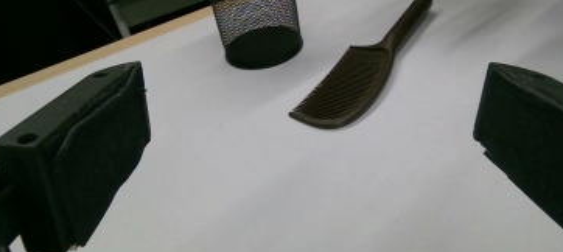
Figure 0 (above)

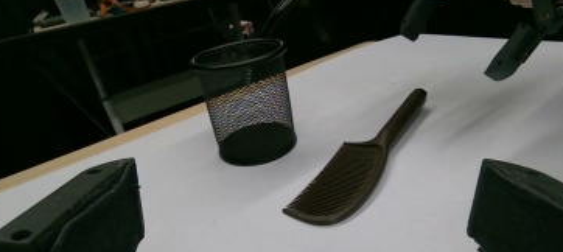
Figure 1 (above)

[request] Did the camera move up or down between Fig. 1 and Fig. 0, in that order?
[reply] Down.
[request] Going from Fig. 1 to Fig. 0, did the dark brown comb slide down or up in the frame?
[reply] Up.
